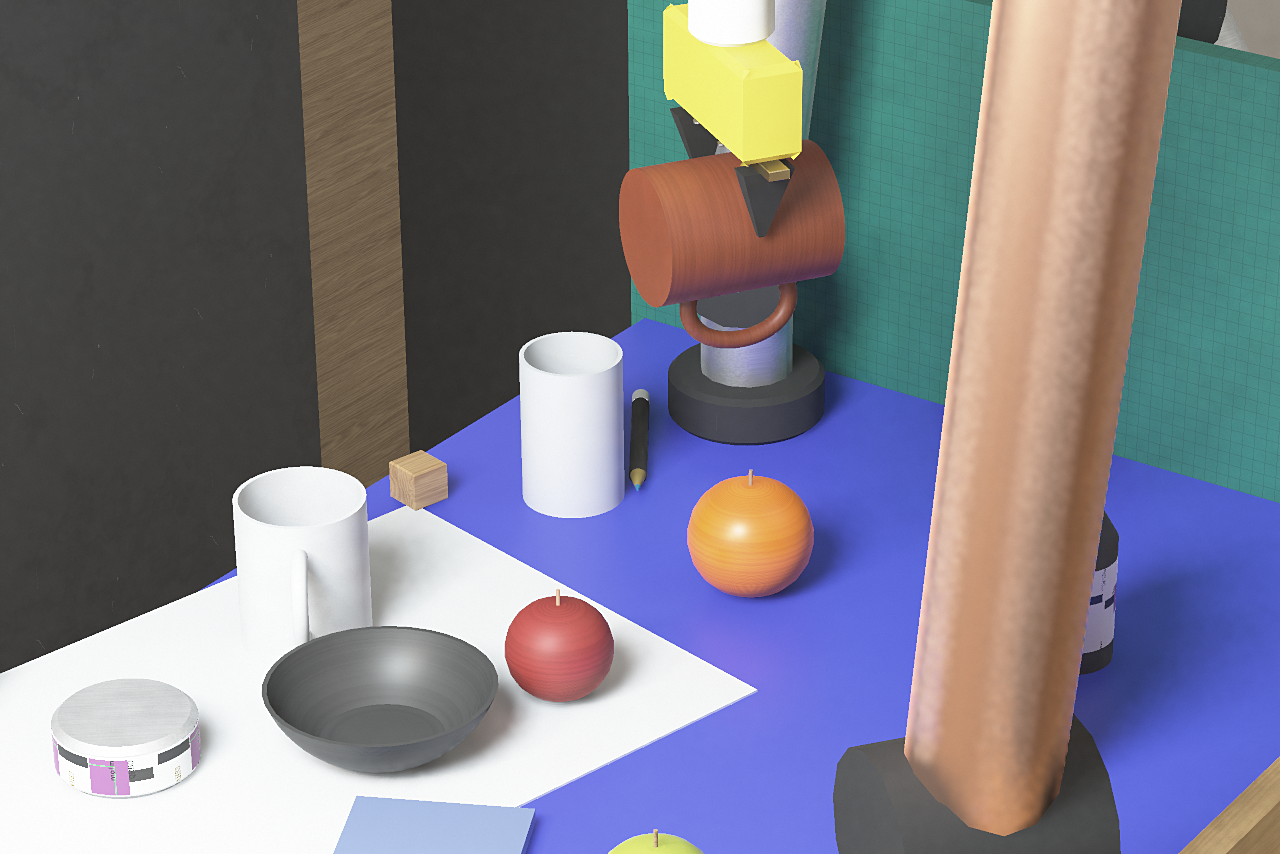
Input: Estimate how far the mug @ 718,240 lies from point 297,603 in the physical scene.
Output: 36 cm
Input: Tell me the distance from the camera to the block @ 418,480.
Output: 249 cm
Input: Checking: how far is point 720,85 from my camera right now?
Output: 206 cm
